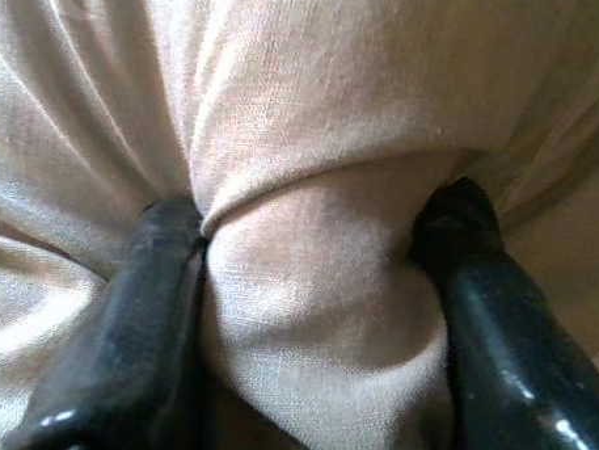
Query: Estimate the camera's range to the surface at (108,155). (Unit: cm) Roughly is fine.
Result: 9
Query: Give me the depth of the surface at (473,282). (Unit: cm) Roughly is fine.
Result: 6
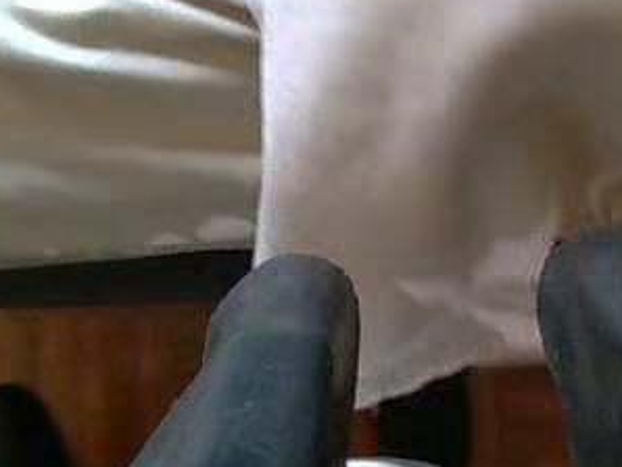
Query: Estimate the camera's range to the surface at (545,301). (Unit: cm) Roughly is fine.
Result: 10
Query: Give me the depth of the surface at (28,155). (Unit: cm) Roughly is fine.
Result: 27
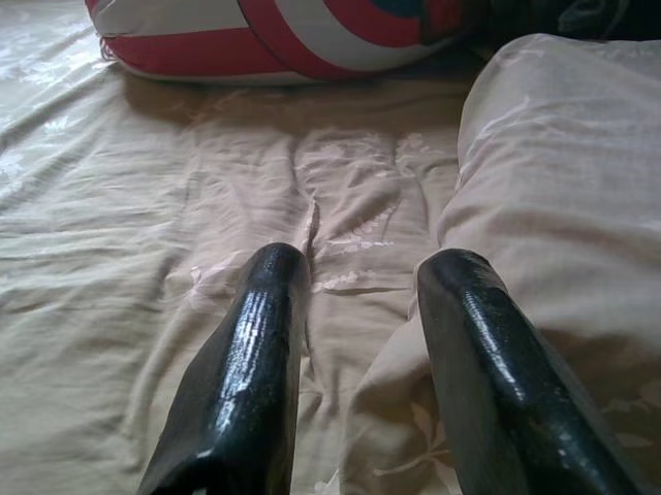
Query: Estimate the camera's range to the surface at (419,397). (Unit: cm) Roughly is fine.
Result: 25
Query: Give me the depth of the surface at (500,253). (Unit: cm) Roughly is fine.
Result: 27
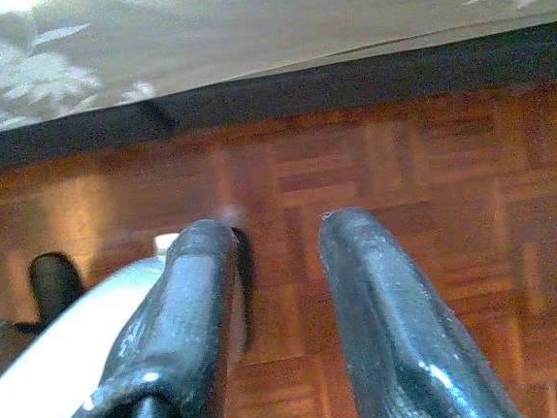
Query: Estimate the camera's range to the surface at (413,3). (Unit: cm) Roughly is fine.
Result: 35
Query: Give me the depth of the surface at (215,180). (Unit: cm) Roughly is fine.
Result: 68
